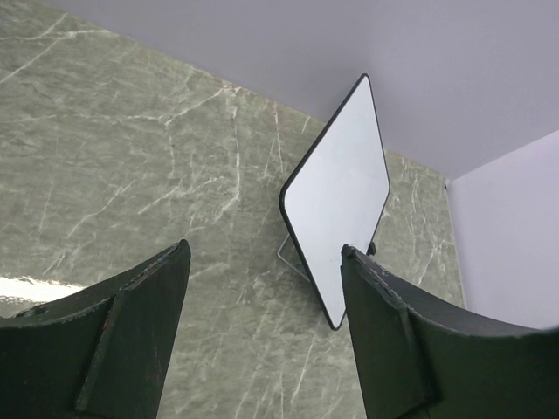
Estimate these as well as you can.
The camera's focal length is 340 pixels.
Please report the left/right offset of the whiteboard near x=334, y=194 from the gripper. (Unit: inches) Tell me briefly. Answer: From here, 3.7 inches right.
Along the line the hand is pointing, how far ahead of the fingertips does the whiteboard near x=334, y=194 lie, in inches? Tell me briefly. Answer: Approx. 11.7 inches.
